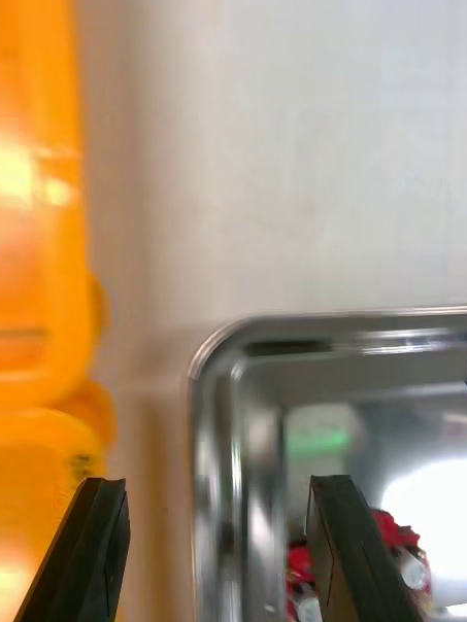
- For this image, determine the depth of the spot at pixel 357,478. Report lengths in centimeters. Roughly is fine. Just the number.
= 25
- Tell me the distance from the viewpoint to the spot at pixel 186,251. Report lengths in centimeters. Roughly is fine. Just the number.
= 22
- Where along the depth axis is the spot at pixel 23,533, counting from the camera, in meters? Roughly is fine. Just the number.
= 0.16
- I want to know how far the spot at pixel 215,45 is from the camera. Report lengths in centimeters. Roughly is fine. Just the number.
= 21
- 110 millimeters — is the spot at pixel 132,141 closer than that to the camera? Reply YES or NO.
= NO
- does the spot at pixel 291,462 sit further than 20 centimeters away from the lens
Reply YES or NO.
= YES
